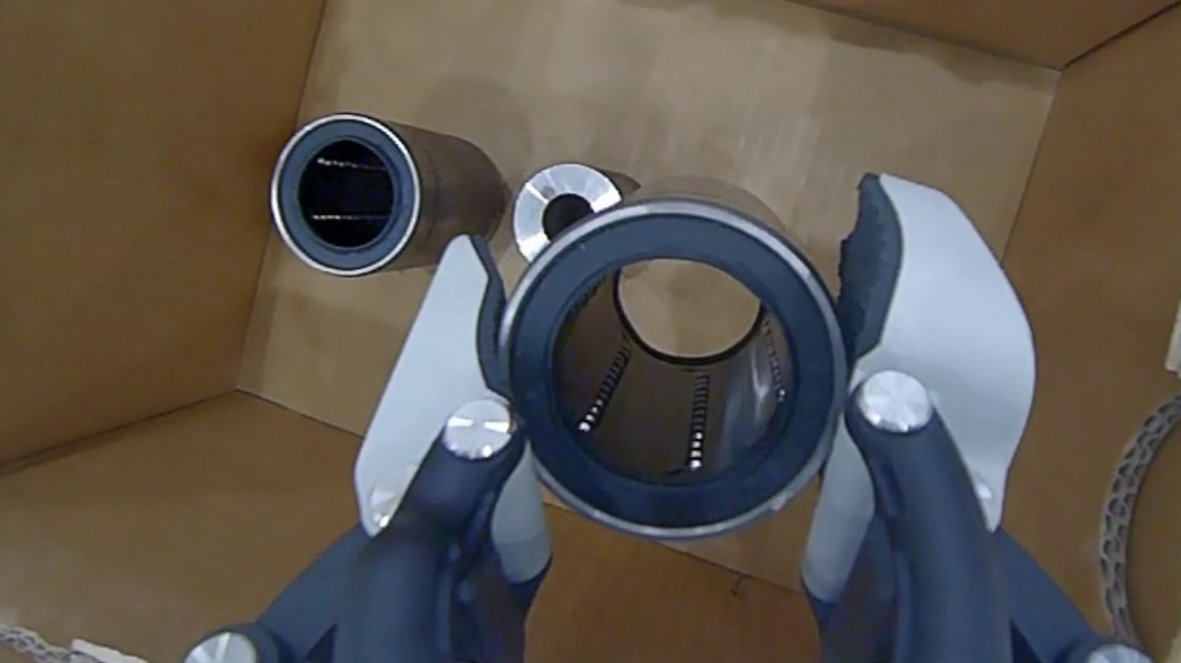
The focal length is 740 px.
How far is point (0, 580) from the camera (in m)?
0.171
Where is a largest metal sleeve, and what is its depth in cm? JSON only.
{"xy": [661, 443], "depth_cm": 10.7}
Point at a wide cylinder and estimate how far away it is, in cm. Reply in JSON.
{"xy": [364, 194], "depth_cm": 26.1}
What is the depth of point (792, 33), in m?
0.275
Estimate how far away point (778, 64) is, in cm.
27.6
